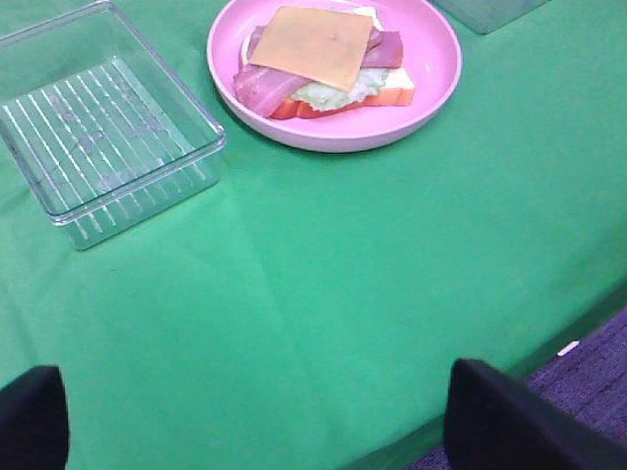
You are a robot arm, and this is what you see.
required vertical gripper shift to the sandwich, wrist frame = up 51 mm
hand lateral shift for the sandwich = right 54 mm
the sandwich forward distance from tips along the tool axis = 383 mm
